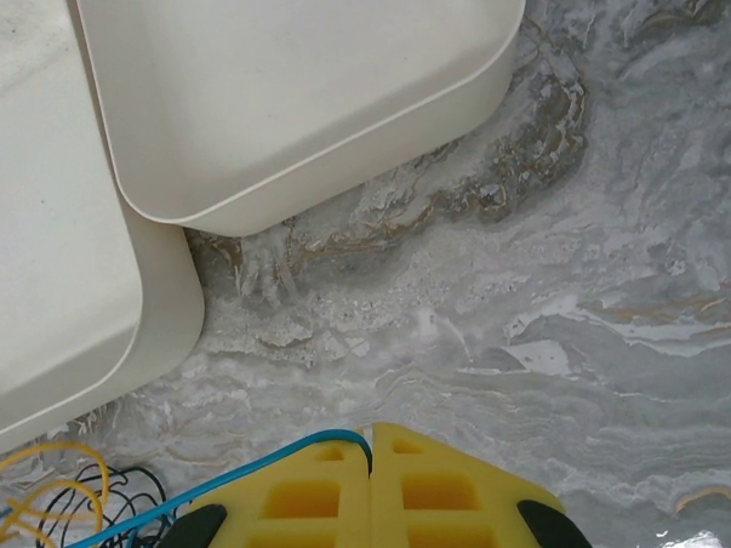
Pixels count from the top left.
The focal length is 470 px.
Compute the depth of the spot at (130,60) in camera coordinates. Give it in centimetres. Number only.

34.5

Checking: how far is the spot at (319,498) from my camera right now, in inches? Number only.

2.8

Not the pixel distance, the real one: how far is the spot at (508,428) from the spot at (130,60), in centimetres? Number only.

36.3

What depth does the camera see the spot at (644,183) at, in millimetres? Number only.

270

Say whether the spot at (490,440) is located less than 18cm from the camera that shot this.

no

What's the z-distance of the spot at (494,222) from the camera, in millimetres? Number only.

292

